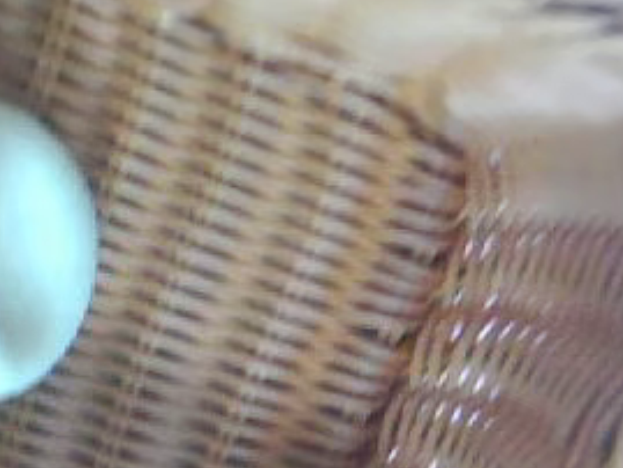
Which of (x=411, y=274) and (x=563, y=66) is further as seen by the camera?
(x=411, y=274)

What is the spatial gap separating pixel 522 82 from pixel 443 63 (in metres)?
0.02

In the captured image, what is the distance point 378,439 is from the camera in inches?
10.97

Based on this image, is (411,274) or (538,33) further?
(411,274)

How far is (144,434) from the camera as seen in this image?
0.905 ft

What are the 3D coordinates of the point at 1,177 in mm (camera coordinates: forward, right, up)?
(248, -67, 12)

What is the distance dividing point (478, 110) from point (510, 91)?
0.89 inches

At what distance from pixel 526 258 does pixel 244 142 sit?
6.7cm

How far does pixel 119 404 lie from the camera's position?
274mm

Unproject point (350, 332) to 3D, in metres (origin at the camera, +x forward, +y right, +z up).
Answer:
(0.275, 0.009, -0.023)

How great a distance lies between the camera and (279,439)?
27.9cm

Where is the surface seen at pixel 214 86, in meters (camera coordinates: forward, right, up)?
(0.261, -0.022, 0.033)

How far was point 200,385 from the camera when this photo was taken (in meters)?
0.28

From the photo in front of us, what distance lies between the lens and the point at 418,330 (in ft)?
0.91

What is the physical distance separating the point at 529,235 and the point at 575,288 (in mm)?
22

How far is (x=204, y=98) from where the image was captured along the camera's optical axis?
0.26 metres

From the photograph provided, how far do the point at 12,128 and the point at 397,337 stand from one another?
3.95 inches

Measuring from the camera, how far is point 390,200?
0.27 m

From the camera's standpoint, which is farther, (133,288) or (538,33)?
(133,288)

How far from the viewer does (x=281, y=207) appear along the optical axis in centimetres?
26.7

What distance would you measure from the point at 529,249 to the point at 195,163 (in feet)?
0.25
